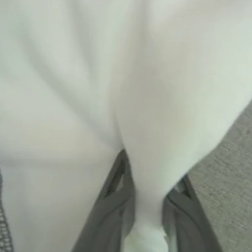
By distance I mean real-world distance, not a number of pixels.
How far from pixel (x=223, y=223) is pixel (x=207, y=170)? 2.5 centimeters
Camera distance of pixel (x=220, y=225)? 11.6 centimeters
Need depth of pixel (x=224, y=168) from the camera. 11.7 centimeters
From where this photo was taken, how far away is pixel (x=207, y=170)? 11.7 centimeters
I want to know how far pixel (x=223, y=223) is from the camera. 11.6 centimeters
